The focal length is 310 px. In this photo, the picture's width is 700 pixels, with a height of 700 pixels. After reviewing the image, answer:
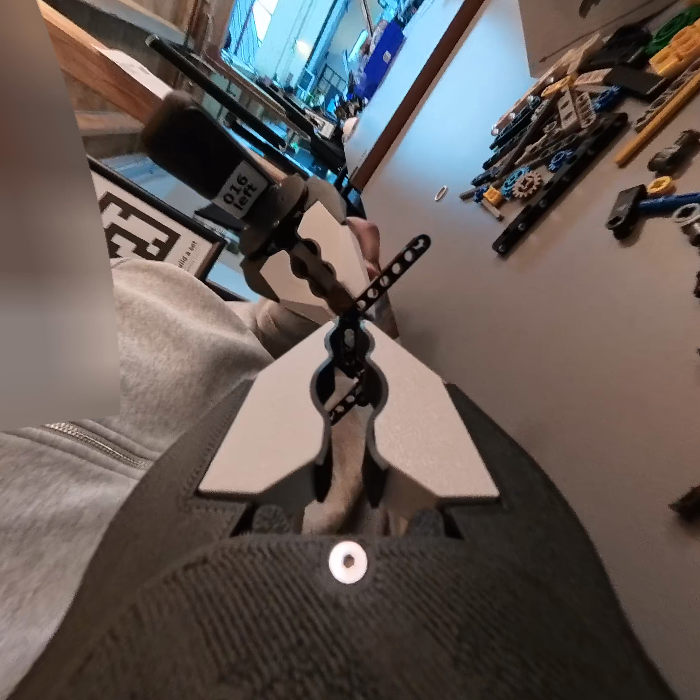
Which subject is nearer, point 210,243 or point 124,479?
point 124,479

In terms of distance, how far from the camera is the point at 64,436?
7.61 inches

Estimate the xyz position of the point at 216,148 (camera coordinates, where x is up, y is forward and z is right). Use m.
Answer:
(0.133, 0.203, -0.088)

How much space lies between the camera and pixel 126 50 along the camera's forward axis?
11.338ft

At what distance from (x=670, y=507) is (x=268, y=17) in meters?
6.699

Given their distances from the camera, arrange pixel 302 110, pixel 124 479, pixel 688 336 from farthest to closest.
pixel 302 110 → pixel 124 479 → pixel 688 336

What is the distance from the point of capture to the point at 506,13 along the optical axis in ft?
1.382

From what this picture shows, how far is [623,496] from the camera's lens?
99mm

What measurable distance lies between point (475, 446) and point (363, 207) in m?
0.658

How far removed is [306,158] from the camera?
11.302 feet

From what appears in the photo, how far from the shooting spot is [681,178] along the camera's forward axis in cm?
12.8

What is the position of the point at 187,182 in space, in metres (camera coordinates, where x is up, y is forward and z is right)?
(0.114, 0.208, -0.110)

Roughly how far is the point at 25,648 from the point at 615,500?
9.73 inches

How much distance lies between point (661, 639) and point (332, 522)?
143 mm

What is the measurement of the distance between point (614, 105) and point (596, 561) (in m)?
0.243

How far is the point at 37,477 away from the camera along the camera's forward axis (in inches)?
6.95

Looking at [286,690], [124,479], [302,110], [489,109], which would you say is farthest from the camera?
[302,110]

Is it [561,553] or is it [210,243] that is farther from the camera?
[210,243]

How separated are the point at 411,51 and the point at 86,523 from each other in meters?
1.396

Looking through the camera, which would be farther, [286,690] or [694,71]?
[694,71]

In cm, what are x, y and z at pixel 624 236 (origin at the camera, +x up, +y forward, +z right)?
(5.1, 13.6, 12.2)

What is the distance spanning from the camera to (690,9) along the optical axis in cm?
15.5

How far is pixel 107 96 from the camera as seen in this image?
1.542 meters
